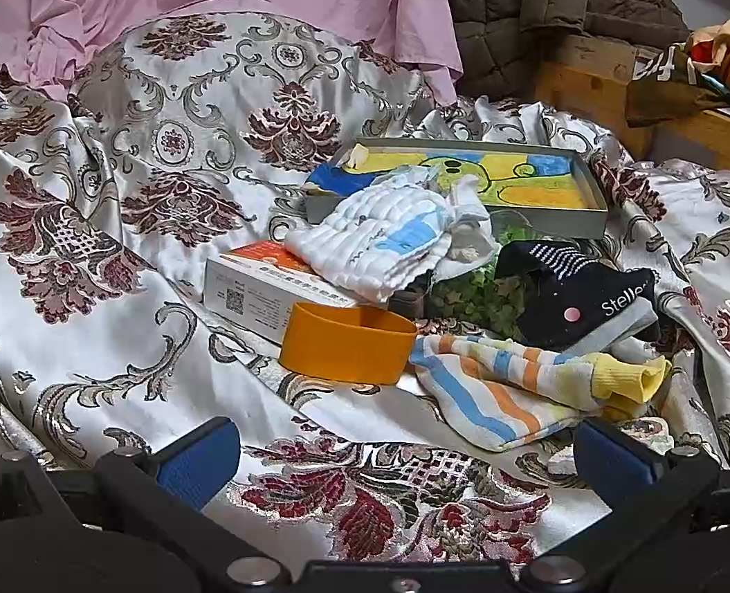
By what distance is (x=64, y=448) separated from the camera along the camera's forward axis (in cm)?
21.5

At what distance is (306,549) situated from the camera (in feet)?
0.707

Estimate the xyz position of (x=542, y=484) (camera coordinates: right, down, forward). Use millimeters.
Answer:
(98, 106, 266)

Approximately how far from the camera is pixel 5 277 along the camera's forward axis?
294mm

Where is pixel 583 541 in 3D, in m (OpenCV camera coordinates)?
(0.030, 0.035, 0.062)

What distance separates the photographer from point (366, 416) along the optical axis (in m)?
0.300

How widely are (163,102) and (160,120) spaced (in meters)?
0.042

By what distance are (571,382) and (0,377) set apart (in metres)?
0.339

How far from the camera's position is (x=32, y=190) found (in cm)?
34.5

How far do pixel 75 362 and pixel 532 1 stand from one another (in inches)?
38.05

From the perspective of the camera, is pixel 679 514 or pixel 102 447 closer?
pixel 679 514

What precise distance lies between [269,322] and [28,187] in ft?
0.754

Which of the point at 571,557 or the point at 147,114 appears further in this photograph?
the point at 147,114

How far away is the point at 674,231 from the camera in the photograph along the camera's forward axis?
1.732ft

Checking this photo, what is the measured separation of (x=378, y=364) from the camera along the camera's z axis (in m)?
0.337

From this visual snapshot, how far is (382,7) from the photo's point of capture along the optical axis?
1088 millimetres

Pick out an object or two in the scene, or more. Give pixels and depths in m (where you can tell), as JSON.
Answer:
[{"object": "orange band-shaped container", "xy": [344, 342]}, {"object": "floral quilt", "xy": [55, 261], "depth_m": 0.325}, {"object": "yellow cuff", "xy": [630, 380], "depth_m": 0.294}]

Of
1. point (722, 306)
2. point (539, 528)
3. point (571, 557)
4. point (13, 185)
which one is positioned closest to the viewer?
point (571, 557)
